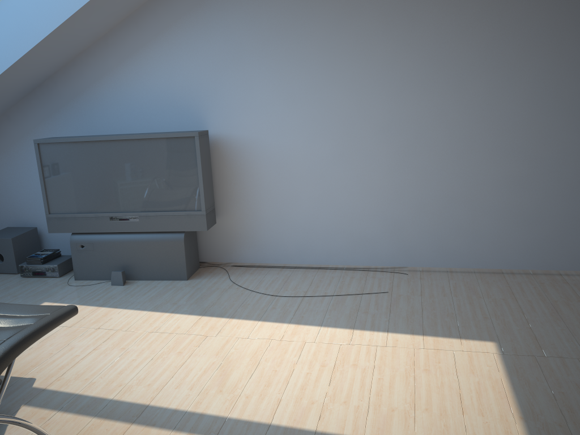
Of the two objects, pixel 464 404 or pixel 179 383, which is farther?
pixel 179 383

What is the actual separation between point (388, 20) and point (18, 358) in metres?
4.02

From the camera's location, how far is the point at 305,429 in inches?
103

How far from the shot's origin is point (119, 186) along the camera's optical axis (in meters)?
4.92

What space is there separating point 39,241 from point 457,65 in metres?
4.90

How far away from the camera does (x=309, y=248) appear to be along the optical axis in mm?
5111

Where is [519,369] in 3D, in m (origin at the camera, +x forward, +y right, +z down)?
(3.08, 1.41, 0.93)

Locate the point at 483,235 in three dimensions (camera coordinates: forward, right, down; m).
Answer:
(4.68, 1.81, 0.17)

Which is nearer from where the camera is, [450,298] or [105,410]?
[105,410]

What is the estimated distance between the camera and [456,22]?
4.33 meters

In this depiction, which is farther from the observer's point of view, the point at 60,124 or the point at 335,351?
the point at 60,124

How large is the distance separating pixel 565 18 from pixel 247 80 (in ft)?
9.16

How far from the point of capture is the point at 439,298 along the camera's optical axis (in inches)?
166

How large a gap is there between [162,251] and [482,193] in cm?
310

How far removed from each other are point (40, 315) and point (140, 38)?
3.41 m

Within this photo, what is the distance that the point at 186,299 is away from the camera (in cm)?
450

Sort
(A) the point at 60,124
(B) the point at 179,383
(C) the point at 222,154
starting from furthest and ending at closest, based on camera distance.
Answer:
(A) the point at 60,124 > (C) the point at 222,154 > (B) the point at 179,383

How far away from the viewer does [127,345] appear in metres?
3.67

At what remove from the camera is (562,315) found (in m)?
3.78

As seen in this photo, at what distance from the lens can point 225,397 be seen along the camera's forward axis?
116 inches

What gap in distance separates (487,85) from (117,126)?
3661 mm

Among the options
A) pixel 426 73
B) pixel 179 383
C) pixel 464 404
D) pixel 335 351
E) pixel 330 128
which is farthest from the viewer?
pixel 330 128

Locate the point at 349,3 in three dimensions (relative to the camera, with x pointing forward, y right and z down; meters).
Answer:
(4.49, 0.53, -1.91)
